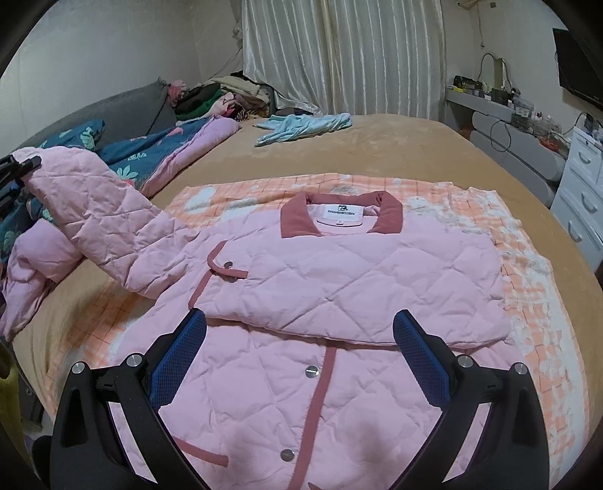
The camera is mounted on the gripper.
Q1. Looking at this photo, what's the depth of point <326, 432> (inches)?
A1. 6.6 in

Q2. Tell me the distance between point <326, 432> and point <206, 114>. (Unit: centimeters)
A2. 205.1 cm

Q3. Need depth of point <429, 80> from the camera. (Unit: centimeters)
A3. 174.0 cm

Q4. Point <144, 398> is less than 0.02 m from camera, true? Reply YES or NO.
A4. NO

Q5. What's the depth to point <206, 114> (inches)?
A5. 61.6 in

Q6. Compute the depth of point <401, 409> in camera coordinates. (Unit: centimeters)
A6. 17.3 cm

